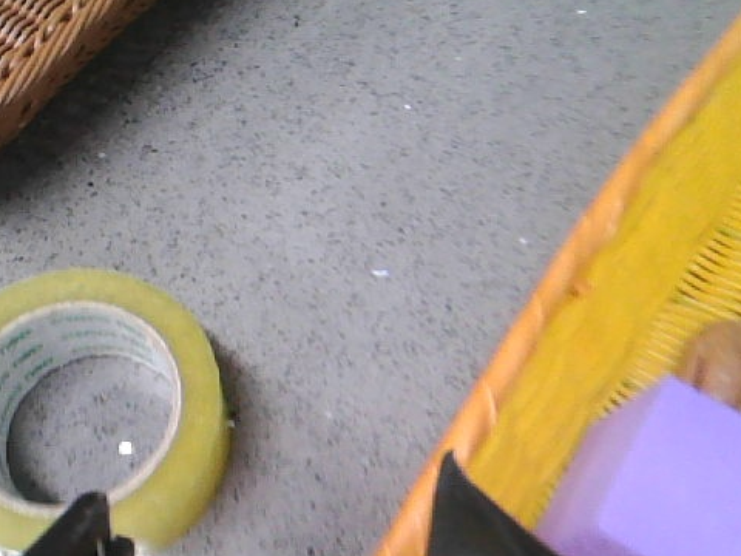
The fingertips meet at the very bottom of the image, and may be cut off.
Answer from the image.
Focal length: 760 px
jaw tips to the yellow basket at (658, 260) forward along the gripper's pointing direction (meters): 0.206
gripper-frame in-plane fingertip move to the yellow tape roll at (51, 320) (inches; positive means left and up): +3.4, -1.1
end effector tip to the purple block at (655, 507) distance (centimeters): 16.0
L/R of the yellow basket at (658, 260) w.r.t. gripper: right
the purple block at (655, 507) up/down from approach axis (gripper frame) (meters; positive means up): -0.057
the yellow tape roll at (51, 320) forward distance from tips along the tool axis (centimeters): 18.0
